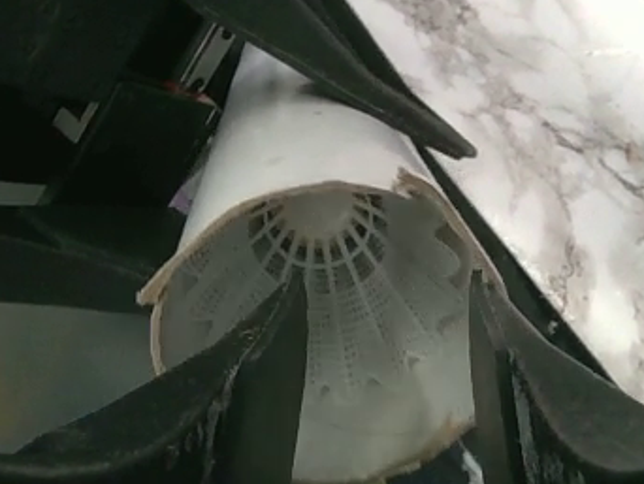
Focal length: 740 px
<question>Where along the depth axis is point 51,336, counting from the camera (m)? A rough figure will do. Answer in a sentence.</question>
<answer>I'd estimate 0.63m.</answer>
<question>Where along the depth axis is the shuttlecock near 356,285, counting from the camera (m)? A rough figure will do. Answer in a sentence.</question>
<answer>I'd estimate 0.18m.</answer>
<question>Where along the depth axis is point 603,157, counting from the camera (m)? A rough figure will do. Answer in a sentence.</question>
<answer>I'd estimate 0.41m.</answer>
